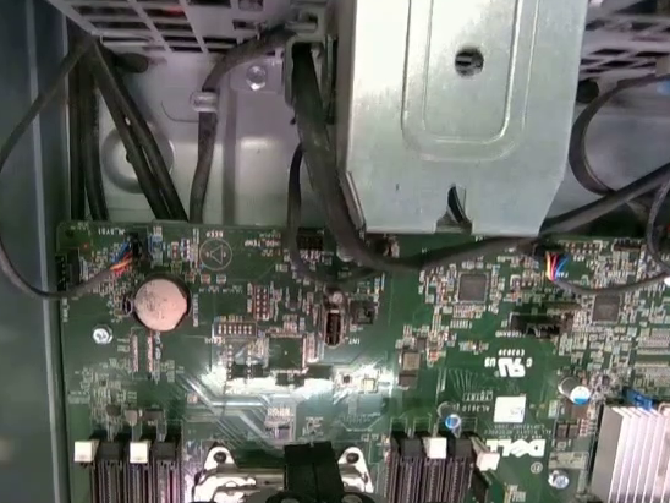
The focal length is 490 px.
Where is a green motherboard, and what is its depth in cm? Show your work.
Location: (275, 360)
Endpoints: (62, 354), (601, 406)
Span in pixels = sqrt((601 - 62)^2 + (406 - 354)^2) = 542 px
Physical span: about 22.7 cm
Distance = focal length * physical span / span in pixels = 490 * 22.7 / 542 = 20.5 cm
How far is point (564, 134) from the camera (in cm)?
10.3
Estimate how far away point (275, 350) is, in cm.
19.5
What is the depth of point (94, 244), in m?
0.184
